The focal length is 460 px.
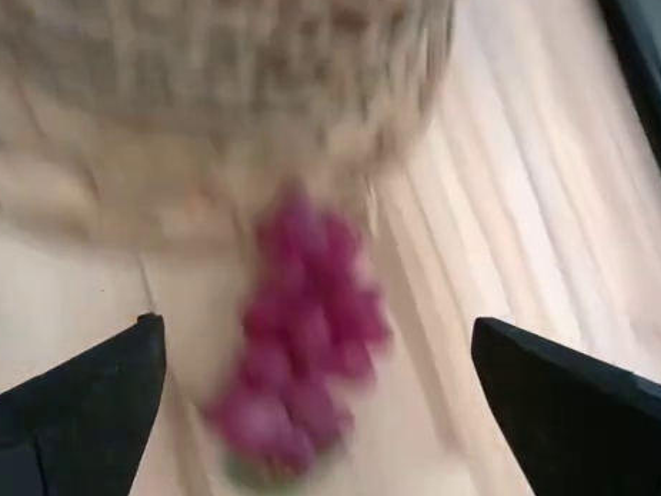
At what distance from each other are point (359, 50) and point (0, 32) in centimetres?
16.7

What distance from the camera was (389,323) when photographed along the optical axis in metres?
0.261

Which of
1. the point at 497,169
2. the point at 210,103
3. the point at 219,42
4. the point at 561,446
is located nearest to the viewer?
the point at 561,446

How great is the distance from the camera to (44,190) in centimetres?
19.3

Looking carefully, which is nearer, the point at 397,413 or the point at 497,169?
the point at 397,413

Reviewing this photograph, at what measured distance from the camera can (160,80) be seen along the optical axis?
0.177m

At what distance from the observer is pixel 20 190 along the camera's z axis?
0.189 metres

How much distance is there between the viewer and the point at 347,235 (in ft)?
0.707

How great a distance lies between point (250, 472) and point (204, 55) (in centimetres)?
18.1

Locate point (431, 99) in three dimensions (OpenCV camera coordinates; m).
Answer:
(0.062, -0.092, 0.297)

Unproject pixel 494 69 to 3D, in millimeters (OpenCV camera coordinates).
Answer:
(114, -126, 339)

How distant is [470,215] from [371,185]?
0.245 ft

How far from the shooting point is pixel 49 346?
0.191 m

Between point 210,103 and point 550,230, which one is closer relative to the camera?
point 210,103

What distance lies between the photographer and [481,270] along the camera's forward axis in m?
0.294

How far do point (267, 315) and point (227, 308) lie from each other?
36mm

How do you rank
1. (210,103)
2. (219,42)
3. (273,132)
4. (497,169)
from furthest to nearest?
(497,169)
(273,132)
(210,103)
(219,42)

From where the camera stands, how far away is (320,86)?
8.23 inches

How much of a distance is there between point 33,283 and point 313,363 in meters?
0.129

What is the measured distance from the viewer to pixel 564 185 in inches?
13.38

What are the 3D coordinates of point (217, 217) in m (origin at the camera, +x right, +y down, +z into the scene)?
(-0.055, -0.015, 0.223)

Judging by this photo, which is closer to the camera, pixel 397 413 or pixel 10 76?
pixel 10 76

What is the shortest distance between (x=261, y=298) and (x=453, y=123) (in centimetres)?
18.4
